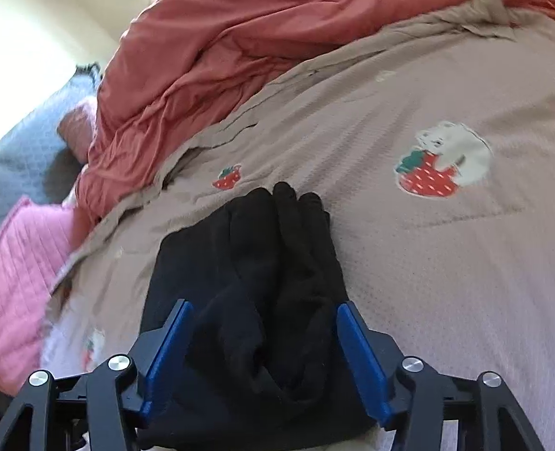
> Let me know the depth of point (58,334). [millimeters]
528 mm.
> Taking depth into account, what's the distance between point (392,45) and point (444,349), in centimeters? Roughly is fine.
43 cm.
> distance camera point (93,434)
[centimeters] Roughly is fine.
4 cm.
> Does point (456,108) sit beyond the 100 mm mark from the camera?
Yep.
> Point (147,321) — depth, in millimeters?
247 mm.
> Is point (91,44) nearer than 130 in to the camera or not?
Yep.
